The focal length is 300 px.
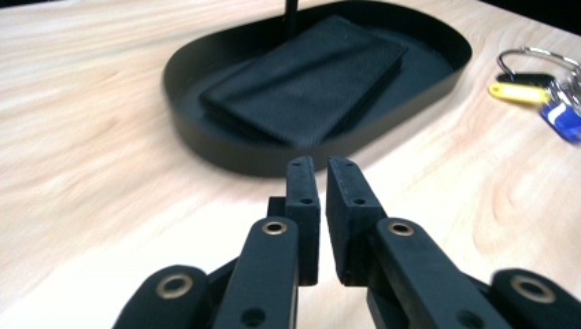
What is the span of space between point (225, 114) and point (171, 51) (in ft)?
0.433

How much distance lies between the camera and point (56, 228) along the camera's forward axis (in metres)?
0.156

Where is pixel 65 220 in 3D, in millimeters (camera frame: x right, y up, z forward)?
(-122, -30, 159)

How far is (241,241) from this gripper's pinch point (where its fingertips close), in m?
0.069

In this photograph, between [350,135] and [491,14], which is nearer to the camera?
[350,135]

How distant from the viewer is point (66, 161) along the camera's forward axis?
0.185 m

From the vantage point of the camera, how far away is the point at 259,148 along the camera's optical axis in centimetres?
16.9

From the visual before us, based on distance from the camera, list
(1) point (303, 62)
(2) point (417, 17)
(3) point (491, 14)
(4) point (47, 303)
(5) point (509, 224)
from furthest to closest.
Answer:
(3) point (491, 14), (2) point (417, 17), (1) point (303, 62), (5) point (509, 224), (4) point (47, 303)

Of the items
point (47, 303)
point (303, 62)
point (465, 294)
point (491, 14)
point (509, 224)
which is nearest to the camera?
point (465, 294)

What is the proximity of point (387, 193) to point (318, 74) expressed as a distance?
0.369ft

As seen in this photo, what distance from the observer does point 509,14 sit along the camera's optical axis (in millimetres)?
443

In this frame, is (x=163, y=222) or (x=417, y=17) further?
(x=417, y=17)

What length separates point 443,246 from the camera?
0.170 m

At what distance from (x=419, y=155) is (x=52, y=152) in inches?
9.82

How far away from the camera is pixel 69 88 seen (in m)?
0.234

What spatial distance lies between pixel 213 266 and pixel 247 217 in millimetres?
33

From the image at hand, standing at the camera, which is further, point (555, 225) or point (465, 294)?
point (555, 225)

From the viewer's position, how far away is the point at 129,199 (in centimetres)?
17.2

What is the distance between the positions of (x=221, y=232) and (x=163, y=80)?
0.111m

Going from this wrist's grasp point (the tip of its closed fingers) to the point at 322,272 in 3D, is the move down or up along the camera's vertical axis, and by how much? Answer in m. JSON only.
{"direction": "down", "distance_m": 0.048}

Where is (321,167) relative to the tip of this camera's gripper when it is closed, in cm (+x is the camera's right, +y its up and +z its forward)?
(1.0, 0.5, 8.2)

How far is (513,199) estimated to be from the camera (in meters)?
0.199

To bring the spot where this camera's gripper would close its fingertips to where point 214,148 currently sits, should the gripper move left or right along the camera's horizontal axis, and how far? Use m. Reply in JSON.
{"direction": "left", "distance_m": 0.056}

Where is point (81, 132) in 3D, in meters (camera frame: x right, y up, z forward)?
(-0.144, 0.022, 0.203)

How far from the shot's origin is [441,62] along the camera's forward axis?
0.315m

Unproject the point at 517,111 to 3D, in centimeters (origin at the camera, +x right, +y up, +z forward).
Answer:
(20.7, 4.9, 27.0)

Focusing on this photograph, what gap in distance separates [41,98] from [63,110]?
0.082 ft
